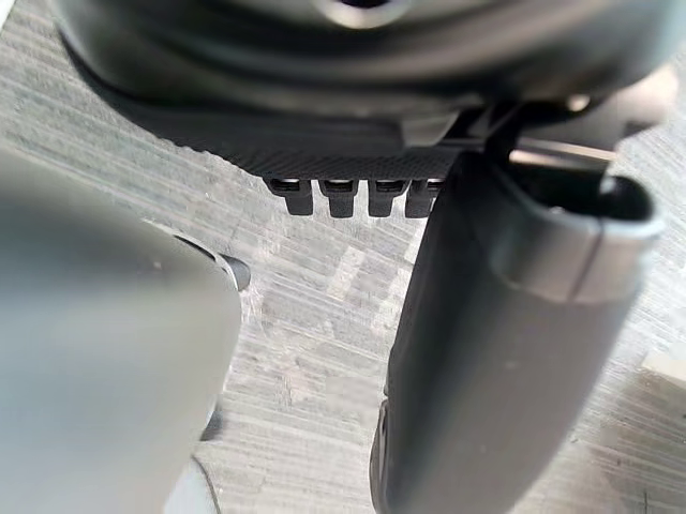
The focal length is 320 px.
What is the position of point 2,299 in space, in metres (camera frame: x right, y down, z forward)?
(-0.129, 0.009, 0.113)

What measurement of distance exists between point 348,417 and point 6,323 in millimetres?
662

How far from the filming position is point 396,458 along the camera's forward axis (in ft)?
0.240

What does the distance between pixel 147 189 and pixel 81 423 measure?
0.514 metres

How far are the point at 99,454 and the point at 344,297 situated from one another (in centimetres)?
52.7

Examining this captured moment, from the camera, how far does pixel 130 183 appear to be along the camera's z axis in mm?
527

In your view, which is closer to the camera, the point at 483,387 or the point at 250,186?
the point at 483,387

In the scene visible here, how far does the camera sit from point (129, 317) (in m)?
0.154

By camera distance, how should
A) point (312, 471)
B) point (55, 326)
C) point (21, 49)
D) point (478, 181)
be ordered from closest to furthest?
1. point (478, 181)
2. point (55, 326)
3. point (21, 49)
4. point (312, 471)

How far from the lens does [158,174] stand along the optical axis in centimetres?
53.6

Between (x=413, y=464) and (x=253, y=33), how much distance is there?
8.1 centimetres

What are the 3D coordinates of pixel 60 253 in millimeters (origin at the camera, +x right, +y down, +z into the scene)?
(-134, -10, 143)

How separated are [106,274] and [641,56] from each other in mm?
196

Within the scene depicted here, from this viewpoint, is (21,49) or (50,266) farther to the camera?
(21,49)

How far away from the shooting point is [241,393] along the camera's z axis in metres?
0.628

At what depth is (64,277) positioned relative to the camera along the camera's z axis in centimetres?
13.5

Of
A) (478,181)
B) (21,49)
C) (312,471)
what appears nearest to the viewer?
(478,181)

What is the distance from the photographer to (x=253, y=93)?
46 millimetres

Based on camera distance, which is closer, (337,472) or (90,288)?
(90,288)

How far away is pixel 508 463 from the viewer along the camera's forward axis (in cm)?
6.2

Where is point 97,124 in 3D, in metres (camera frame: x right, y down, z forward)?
(-0.419, -0.241, 0.508)

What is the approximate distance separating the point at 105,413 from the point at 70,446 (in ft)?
0.054

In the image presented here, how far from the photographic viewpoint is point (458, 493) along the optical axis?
0.224ft
